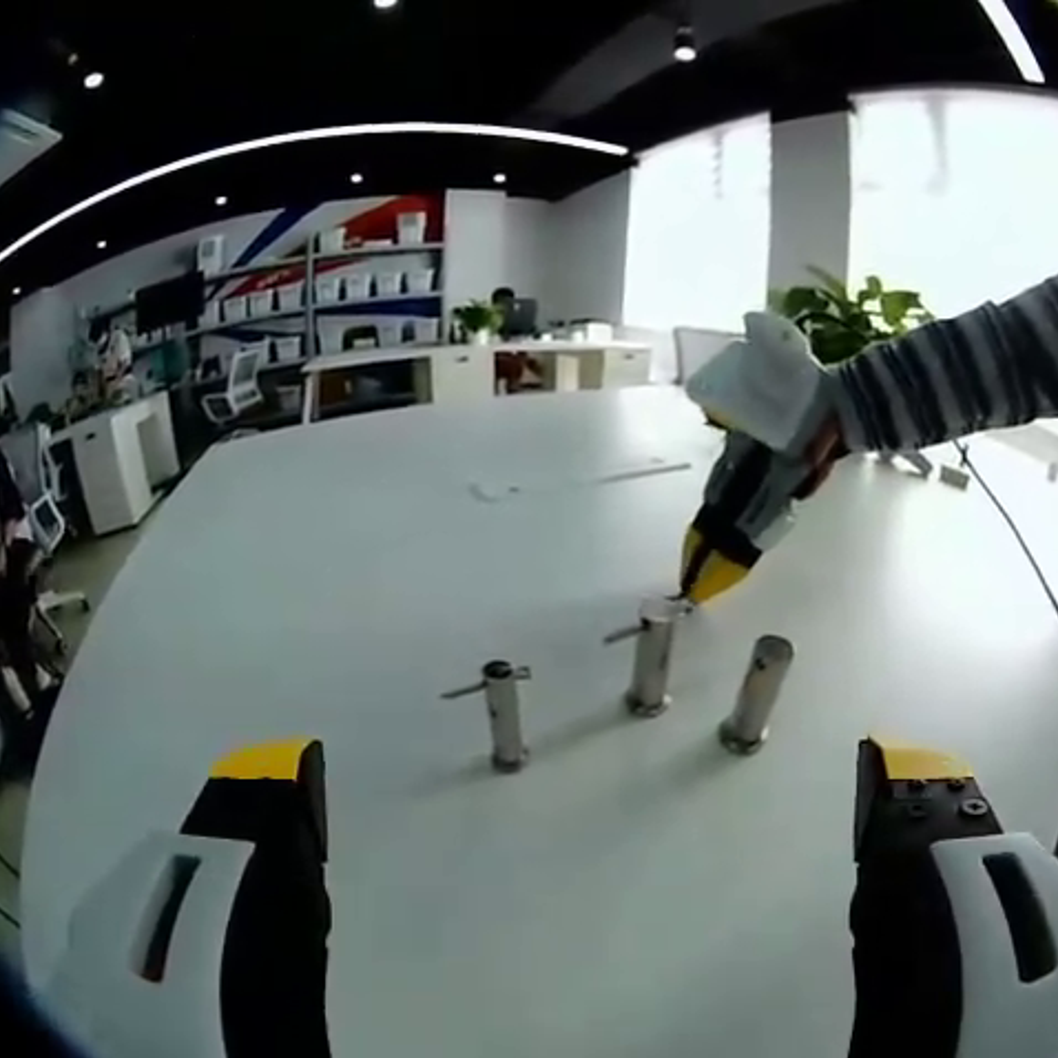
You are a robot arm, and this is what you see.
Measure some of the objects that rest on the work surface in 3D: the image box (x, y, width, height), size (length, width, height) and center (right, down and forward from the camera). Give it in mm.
1. metal cylinder: [719, 635, 76, 120], [22, 13, 64], [108, 83, 196] mm
2. metal cylinder: [624, 600, 58, 117], [19, 17, 65], [63, 69, 227] mm

